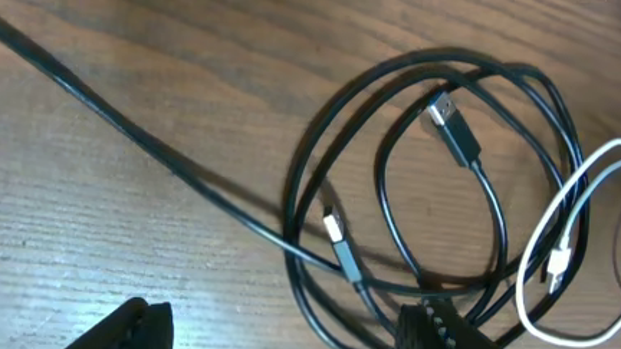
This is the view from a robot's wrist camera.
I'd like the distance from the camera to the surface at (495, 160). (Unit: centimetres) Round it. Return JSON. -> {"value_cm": 26}
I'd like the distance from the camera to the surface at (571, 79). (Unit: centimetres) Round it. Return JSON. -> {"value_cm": 27}
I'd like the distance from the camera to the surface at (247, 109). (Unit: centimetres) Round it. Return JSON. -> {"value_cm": 21}
